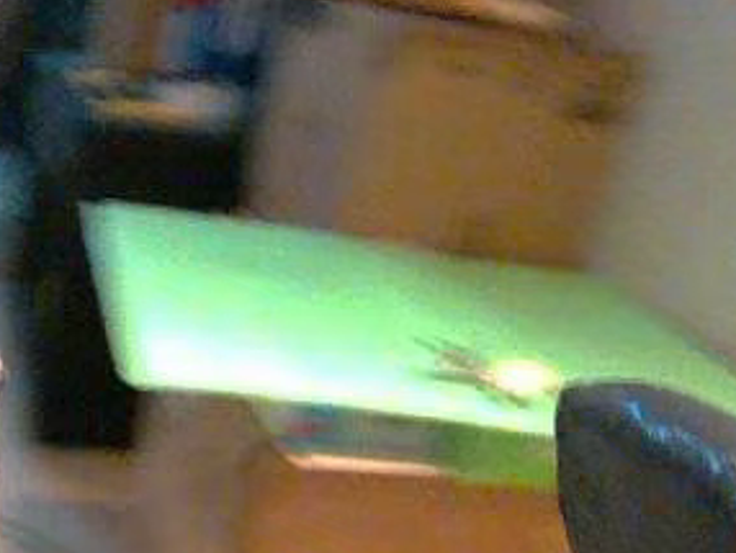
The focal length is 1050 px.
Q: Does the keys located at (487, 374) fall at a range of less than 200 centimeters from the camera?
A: yes
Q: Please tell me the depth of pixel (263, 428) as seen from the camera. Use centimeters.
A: 81.5 centimeters, roughly.
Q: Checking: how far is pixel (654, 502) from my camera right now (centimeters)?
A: About 8.7 centimeters.
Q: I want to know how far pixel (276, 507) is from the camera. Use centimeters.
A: The camera is 82.5 centimeters from pixel (276, 507).
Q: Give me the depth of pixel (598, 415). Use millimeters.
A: It's 98 millimeters away.
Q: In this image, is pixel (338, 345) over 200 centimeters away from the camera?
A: no
